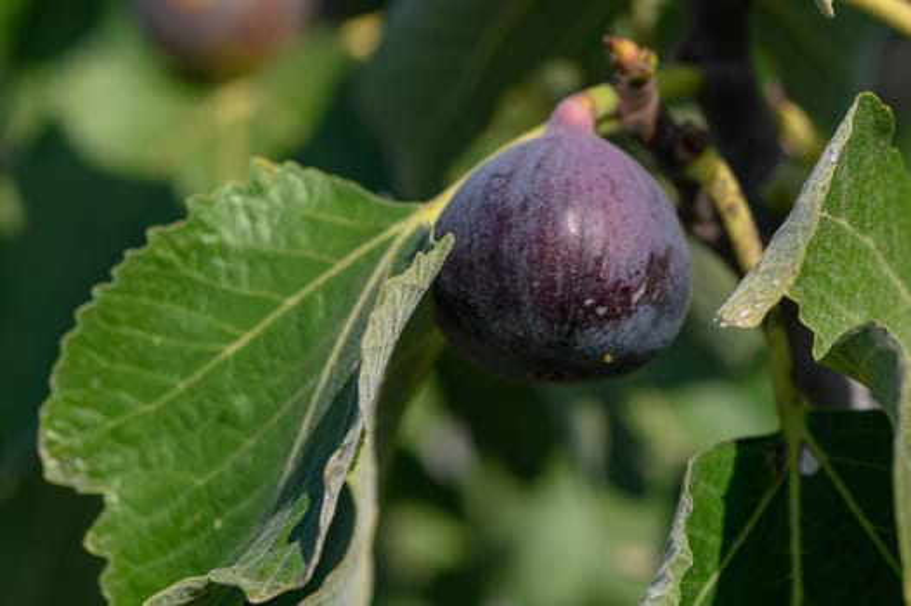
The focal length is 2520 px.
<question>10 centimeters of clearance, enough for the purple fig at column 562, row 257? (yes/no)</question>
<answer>yes</answer>
